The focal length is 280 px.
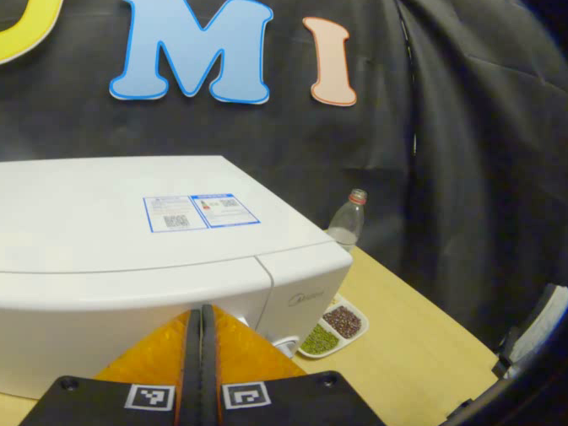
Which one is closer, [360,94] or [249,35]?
[249,35]

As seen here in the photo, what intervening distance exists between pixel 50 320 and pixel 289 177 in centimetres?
61.8

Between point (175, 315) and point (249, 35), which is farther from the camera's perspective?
point (249, 35)

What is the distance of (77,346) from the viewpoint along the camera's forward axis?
11.0 cm

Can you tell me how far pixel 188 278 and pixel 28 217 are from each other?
14.2cm

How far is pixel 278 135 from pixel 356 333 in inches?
19.82

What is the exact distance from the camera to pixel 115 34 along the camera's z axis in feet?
1.04

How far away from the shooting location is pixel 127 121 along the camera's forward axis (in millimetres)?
410

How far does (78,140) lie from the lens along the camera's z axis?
1.200 ft

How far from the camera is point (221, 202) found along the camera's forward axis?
0.24m

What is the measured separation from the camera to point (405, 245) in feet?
3.10

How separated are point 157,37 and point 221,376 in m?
0.57

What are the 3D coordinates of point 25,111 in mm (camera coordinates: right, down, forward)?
(-431, -202, 273)

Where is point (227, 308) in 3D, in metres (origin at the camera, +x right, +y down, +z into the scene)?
(-0.030, 0.066, 0.152)

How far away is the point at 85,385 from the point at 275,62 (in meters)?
0.66

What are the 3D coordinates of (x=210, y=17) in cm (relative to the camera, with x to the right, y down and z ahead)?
(-11.1, -46.5, 41.2)

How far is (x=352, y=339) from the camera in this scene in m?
0.41

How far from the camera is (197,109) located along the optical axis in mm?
481

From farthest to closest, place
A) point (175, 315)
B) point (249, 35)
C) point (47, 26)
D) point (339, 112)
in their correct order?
point (339, 112) → point (249, 35) → point (47, 26) → point (175, 315)

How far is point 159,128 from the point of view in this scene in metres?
0.46

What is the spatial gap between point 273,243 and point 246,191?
94mm

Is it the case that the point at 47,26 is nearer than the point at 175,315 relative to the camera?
No

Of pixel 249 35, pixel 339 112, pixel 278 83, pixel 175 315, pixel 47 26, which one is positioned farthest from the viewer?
pixel 339 112
